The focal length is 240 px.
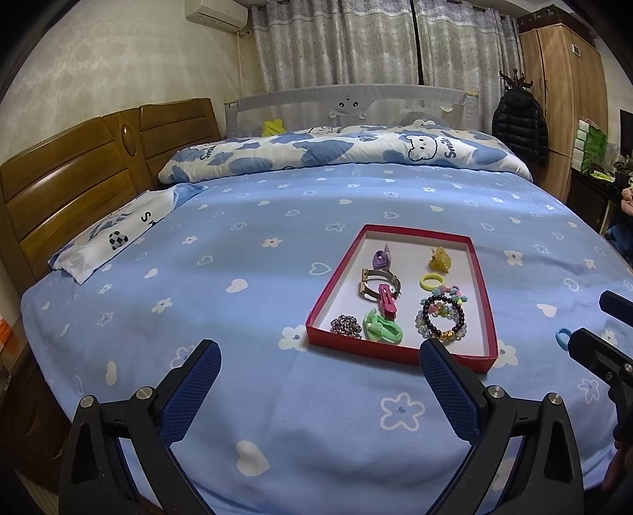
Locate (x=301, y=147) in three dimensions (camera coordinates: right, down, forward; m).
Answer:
(-0.087, -0.587, 1.044)

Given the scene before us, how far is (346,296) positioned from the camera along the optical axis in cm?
33.9

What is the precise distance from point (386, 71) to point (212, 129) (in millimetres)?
1626

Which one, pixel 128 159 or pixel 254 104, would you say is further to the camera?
pixel 254 104

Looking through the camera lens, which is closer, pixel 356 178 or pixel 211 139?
pixel 356 178

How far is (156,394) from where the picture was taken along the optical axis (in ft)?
0.20

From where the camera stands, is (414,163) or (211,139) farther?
(211,139)

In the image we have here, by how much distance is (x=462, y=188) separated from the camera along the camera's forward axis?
70.0 centimetres

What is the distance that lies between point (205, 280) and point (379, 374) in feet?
1.09

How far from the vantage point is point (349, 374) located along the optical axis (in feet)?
0.76

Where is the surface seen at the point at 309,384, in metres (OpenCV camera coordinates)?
(-0.010, 0.113, 0.227)

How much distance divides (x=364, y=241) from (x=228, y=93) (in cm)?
219.8

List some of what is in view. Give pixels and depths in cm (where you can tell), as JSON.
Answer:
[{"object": "black coat", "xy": [520, 127]}, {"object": "red-rimmed tray", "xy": [482, 294], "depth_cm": 28.5}, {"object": "wooden headboard", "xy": [71, 186]}, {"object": "pillow", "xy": [115, 236], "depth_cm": 58.5}, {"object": "rolled cloud-print quilt", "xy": [340, 153], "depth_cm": 100.8}, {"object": "wardrobe", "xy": [562, 95]}]

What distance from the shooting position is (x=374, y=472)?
0.475 feet

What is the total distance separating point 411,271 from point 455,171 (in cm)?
82.0

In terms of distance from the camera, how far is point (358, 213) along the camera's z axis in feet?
1.89

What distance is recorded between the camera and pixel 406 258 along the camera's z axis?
405 mm

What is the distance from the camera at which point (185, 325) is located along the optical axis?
307 mm
